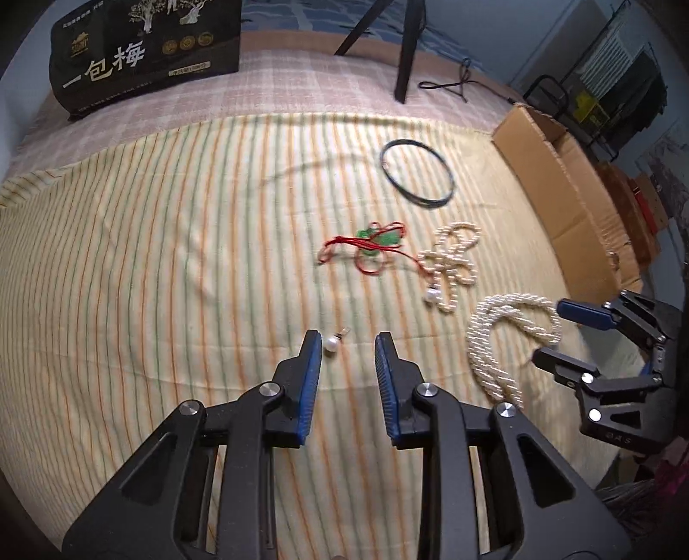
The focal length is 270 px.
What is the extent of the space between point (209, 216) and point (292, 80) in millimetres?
183

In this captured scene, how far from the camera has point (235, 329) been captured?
0.125 m

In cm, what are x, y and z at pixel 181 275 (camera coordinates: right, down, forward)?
(-9.0, 0.2, 12.6)

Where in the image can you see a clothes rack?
(611,90)

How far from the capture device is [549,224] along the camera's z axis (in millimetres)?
214

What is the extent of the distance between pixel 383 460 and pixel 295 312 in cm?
9.5

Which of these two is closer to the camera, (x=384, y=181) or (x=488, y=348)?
(x=488, y=348)

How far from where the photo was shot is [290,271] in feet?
0.471

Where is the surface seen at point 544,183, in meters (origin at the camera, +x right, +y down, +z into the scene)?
(0.204, -0.091, 0.204)

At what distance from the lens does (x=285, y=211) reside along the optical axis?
157mm

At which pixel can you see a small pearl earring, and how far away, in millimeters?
[331, 343], 134 millimeters

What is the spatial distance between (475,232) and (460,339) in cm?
8.9

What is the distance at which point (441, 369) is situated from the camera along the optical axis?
0.469 ft

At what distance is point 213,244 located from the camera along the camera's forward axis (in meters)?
0.137

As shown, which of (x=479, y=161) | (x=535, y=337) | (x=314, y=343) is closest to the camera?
(x=314, y=343)

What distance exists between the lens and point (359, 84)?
24.1 cm

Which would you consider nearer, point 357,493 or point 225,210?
point 357,493

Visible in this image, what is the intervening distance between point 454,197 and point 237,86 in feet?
0.753

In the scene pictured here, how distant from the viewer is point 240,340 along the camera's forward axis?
124mm
